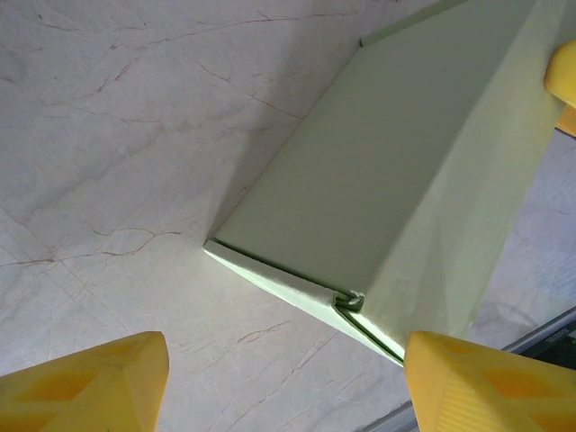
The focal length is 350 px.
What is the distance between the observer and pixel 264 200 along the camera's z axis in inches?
6.32

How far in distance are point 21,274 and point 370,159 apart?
0.453 ft

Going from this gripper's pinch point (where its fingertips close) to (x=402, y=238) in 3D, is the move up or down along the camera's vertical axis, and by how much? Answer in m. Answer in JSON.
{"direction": "up", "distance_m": 0.029}

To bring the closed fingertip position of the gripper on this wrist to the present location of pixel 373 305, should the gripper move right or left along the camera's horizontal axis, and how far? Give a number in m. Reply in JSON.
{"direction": "right", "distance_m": 0.023}

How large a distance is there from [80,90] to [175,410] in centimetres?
15.0

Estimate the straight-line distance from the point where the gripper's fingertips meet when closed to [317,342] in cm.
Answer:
12.7

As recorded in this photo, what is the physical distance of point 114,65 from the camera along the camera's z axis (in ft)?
0.468

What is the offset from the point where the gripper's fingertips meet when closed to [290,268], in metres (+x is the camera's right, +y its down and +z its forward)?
(0.002, -0.018, 0.025)

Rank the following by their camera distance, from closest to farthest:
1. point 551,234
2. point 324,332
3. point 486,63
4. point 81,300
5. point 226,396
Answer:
point 486,63, point 81,300, point 226,396, point 324,332, point 551,234

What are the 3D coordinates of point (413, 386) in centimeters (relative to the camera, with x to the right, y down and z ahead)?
(3.3, 4.3, 8.9)

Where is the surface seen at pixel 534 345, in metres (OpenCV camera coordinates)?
(0.261, 0.133, 0.363)

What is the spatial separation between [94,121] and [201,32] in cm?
6.2

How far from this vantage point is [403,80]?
14.7 centimetres

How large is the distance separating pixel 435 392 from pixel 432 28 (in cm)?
15.4

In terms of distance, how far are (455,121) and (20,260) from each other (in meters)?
0.162

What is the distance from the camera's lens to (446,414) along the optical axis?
7.2 cm

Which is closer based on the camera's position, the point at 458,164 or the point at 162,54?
the point at 458,164

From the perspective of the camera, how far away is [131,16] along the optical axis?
0.144 m

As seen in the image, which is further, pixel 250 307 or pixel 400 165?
pixel 250 307

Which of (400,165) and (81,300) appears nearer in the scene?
(400,165)

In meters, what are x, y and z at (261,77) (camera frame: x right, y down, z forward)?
(-0.011, -0.070, 0.176)

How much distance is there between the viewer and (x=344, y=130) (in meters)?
0.153

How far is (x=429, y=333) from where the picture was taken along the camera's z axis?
86mm

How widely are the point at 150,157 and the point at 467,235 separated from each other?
12.7 centimetres

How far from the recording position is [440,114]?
4.62 inches

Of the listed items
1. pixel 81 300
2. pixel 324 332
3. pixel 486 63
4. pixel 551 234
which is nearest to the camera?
pixel 486 63

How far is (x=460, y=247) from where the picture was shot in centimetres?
10.9
